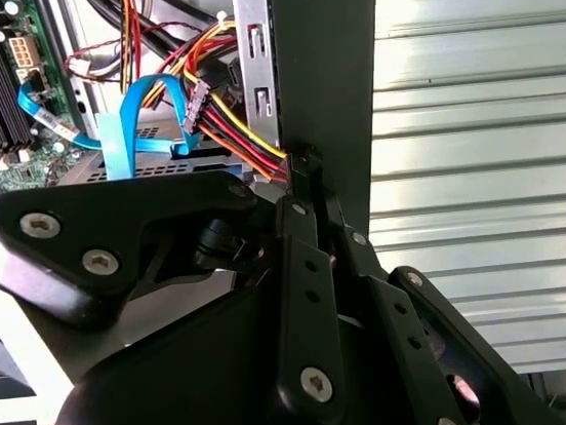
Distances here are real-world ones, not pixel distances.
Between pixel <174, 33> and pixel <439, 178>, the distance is 257 millimetres.
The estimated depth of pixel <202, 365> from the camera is 68 millimetres.
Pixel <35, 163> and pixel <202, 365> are 321 millimetres apart.
